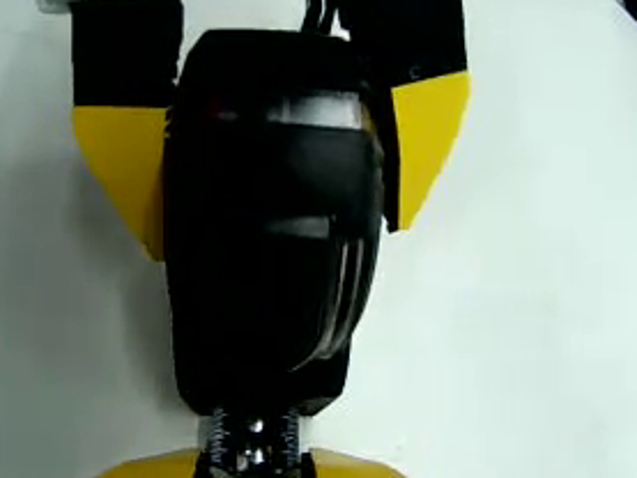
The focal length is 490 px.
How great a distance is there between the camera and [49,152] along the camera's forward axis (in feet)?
0.589

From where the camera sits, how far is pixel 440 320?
0.544 ft

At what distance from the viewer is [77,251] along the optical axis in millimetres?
158

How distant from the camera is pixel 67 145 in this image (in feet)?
0.600

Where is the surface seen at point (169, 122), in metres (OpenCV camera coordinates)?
(-0.031, -0.025, 0.098)

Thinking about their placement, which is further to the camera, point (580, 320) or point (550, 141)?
point (550, 141)

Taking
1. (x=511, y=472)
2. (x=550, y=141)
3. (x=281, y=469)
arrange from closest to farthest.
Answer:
(x=281, y=469), (x=511, y=472), (x=550, y=141)

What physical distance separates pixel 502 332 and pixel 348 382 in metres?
0.061

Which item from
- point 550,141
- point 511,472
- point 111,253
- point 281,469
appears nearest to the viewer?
point 281,469

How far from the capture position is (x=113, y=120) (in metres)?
0.096

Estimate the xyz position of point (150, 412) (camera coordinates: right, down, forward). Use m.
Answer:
(-0.049, 0.053, 0.133)

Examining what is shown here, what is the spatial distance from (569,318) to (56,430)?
187 millimetres

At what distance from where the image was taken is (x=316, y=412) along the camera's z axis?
0.439ft

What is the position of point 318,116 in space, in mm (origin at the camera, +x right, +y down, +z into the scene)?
(0, -24, 92)

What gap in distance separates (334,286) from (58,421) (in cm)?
9.8

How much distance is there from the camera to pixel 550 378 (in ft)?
0.524

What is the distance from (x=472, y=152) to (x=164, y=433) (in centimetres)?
17.3

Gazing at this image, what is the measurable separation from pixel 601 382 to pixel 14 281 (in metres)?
0.221

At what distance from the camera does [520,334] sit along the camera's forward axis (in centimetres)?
16.8

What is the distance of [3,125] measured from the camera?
184 mm

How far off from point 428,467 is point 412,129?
0.100 meters

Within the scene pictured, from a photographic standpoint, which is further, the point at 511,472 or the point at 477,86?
the point at 477,86

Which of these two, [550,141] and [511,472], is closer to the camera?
[511,472]
